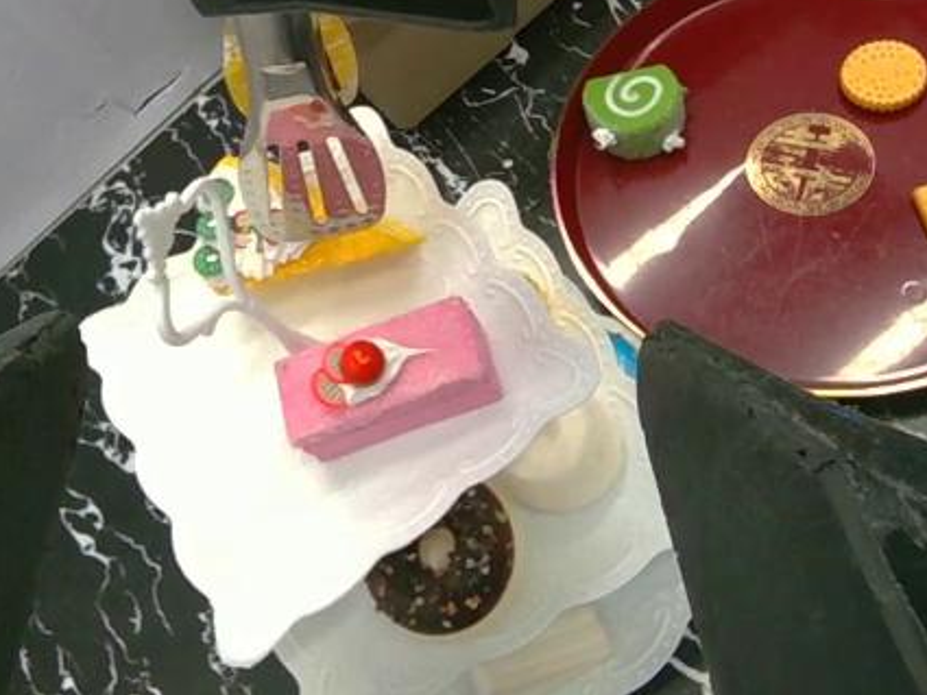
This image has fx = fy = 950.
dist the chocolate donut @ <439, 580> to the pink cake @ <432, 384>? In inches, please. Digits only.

5.3

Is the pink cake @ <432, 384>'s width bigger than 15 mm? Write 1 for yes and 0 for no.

1

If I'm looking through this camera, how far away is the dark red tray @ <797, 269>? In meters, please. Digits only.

0.535

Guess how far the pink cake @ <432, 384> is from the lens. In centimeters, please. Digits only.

28.4

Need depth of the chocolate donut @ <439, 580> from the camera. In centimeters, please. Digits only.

37.7

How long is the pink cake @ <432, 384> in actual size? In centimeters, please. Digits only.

6.6

